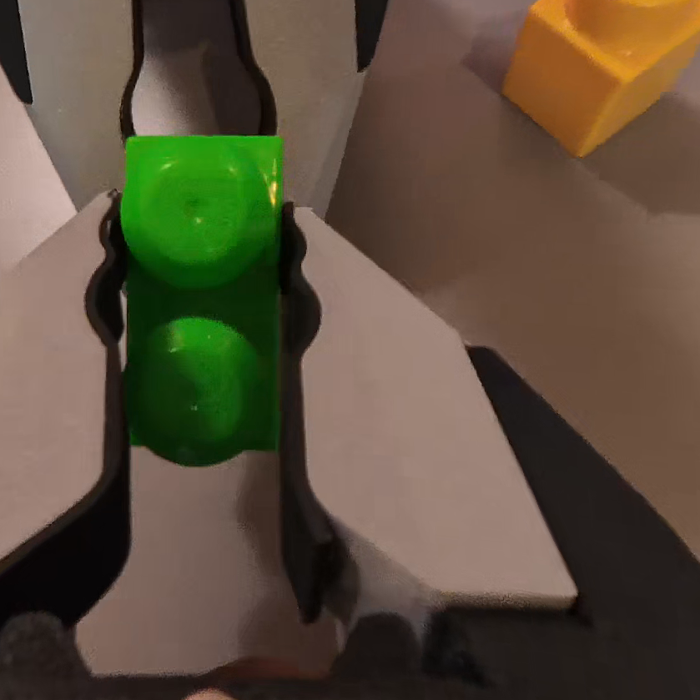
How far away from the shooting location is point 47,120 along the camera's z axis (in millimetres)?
136

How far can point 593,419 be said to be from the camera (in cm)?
19.1

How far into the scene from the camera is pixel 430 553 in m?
0.073

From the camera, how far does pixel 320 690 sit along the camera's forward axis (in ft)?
0.186

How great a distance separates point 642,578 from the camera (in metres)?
0.075

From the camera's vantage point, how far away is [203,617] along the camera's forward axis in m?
0.179

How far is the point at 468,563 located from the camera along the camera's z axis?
73mm

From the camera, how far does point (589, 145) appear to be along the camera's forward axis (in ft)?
0.656
